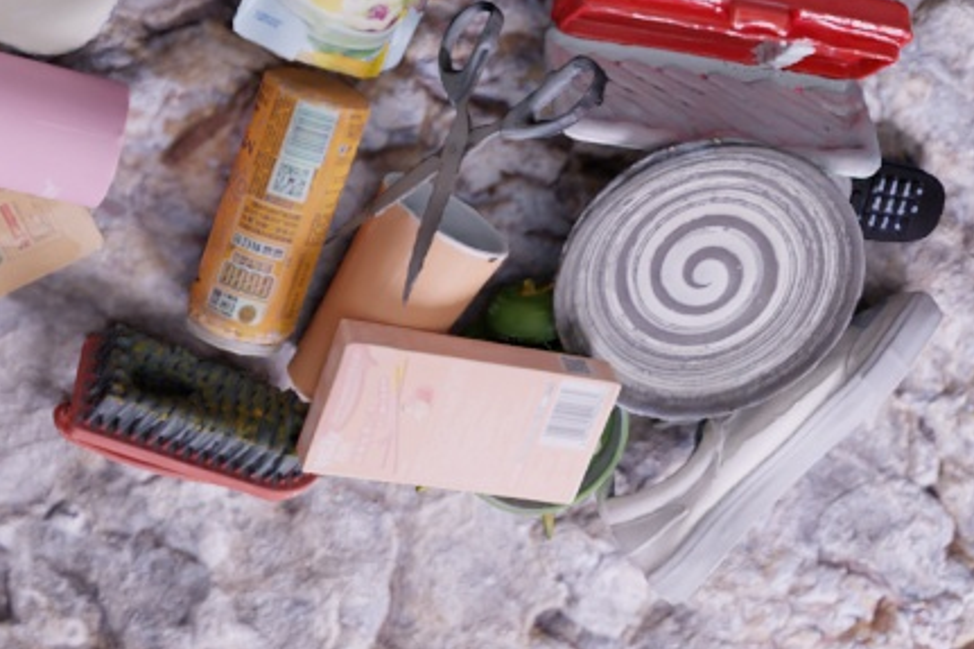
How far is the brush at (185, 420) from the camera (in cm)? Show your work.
Edge pixels: (71, 388), (318, 477)
Actual size parallel to the image plane: about 14.1 cm
Apparent size = sqrt((318 - 71)^2 + (477 - 388)^2) = 263 px
Focal length: about 2070 px
Depth = focal length * actual size / apparent size = 2070 * 14.1 / 263 = 111.0 cm
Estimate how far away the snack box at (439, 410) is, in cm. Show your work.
Edge pixels: (315, 394), (600, 440)
Actual size parallel to the image plane: about 15.5 cm
Apparent size = sqrt((600 - 315)^2 + (440 - 394)^2) = 289 px
Depth = focal length * actual size / apparent size = 2070 * 15.5 / 289 = 111.0 cm
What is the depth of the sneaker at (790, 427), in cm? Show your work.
Edge pixels: (631, 562), (930, 296)
Actual size parallel to the image plane: about 23.9 cm
Apparent size = sqrt((930 - 631)^2 + (562 - 296)^2) = 400 px
Depth = focal length * actual size / apparent size = 2070 * 23.9 / 400 = 123.7 cm
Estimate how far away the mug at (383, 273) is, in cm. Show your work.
Edge pixels: (464, 201), (308, 398)
Actual size parallel to the image plane: about 13.7 cm
Apparent size = sqrt((464 - 308)^2 + (398 - 201)^2) = 251 px
Depth = focal length * actual size / apparent size = 2070 * 13.7 / 251 = 113.0 cm
